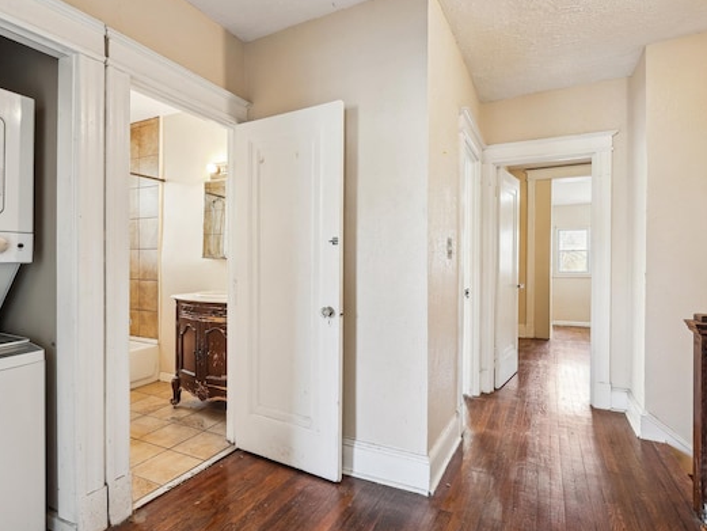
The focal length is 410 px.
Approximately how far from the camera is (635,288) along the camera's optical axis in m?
3.20

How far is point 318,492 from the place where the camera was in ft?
7.06

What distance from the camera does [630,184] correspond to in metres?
3.32

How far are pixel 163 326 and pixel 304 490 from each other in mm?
2447

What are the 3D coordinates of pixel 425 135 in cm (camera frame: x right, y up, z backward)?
(37, 68, -216)

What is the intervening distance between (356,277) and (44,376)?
1.53 metres

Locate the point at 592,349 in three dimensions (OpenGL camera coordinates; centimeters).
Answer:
(196, -69, -352)

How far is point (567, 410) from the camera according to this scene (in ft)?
11.2

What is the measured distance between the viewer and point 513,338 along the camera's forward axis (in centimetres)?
442

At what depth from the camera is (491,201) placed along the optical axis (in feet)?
12.5

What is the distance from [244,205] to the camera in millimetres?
2528

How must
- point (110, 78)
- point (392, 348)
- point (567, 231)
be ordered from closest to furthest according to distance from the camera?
point (110, 78) < point (392, 348) < point (567, 231)

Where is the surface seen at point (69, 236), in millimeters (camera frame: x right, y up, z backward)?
(-1209, 122, -1684)

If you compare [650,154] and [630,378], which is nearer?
[650,154]

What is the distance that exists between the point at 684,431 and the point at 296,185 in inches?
112

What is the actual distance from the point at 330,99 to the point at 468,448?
92.3 inches

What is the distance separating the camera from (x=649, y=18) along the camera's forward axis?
8.41ft

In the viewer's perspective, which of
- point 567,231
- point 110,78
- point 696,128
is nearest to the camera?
point 110,78

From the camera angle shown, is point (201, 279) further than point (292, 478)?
Yes

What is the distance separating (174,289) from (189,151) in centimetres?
136

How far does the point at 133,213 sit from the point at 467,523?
12.9ft

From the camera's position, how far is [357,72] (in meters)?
2.31

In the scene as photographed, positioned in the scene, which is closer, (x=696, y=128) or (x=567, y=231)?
(x=696, y=128)
